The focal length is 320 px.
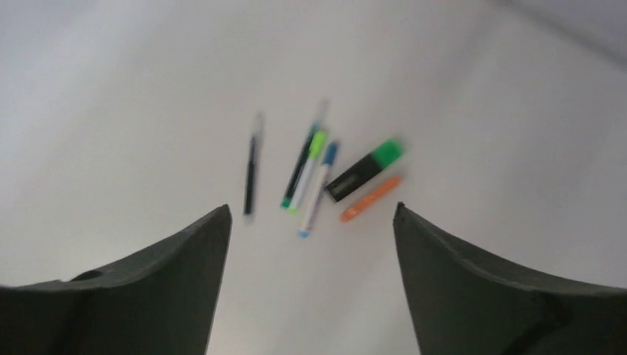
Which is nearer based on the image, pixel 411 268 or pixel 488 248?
pixel 411 268

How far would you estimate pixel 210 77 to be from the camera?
0.44 meters

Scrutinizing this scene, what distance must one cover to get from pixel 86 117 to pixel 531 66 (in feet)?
2.01

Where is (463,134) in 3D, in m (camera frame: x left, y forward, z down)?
(-0.191, 0.413, -0.055)

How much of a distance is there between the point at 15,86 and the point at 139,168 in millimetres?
228

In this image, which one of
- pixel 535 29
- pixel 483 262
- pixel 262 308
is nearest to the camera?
pixel 483 262

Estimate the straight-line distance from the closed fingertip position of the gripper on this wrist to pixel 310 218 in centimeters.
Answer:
23.9

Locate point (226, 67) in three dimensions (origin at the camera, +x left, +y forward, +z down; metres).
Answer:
(0.125, 0.443, -0.153)

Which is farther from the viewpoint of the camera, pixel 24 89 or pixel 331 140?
pixel 24 89

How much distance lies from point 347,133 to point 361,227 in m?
0.12

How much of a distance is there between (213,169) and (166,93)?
0.13 metres

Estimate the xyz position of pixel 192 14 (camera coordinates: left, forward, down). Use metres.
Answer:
(0.181, 0.463, -0.239)

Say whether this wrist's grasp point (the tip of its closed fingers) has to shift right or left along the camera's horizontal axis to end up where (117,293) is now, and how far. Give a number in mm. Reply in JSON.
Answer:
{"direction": "left", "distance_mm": 37}

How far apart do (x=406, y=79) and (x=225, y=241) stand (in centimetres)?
37.2

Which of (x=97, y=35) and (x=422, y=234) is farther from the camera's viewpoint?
(x=97, y=35)

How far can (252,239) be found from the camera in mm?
392

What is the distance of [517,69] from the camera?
43.2 cm

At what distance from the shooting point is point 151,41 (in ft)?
1.49

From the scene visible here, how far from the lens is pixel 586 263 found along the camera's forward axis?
0.38 metres

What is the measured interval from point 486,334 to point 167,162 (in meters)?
0.42

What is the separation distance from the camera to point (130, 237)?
0.40 meters

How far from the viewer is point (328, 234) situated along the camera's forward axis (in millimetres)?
391

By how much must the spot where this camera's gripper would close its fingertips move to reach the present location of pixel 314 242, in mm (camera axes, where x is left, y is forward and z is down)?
(0, 240, 62)

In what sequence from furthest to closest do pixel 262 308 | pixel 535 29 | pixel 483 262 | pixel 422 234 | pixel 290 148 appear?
pixel 535 29 → pixel 290 148 → pixel 262 308 → pixel 422 234 → pixel 483 262

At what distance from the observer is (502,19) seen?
1.472 feet

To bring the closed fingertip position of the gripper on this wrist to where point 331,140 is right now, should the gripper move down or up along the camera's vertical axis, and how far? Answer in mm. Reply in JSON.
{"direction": "up", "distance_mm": 65}

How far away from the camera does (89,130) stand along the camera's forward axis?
1.406ft
